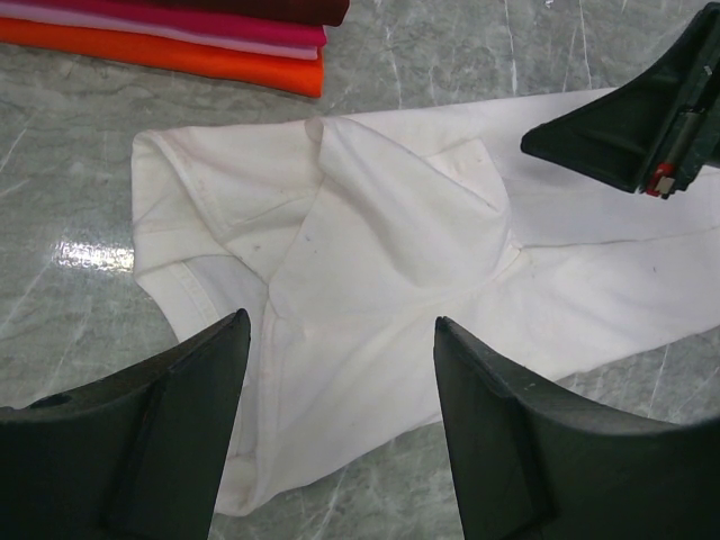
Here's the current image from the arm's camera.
Q: how far between point 455,448 and point 587,60
(in centimeters)
A: 47.4cm
Q: Who is nearer to the camera, point 552,242 or point 437,169?
A: Point 437,169
Q: Looking at this photo, is point 587,60 or point 275,462 farther from where the picture was taken?
A: Point 587,60
Q: What distance separates point 479,153 from the camera, in centimeters?
A: 34.3cm
Q: Which lies at the greater depth: point 455,448 or point 450,242?
A: Point 450,242
